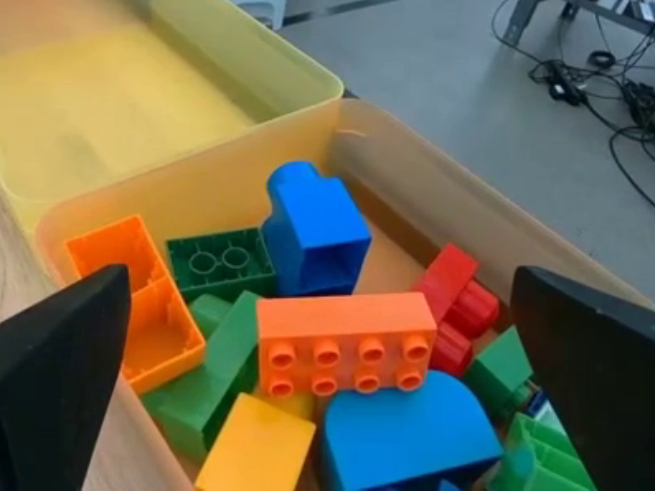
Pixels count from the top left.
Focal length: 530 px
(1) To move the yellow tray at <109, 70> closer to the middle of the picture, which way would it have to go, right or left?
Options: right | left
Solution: right
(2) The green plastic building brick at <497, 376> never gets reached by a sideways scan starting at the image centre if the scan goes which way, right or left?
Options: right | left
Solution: left
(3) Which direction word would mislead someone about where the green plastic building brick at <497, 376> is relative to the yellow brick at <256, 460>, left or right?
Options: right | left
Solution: left
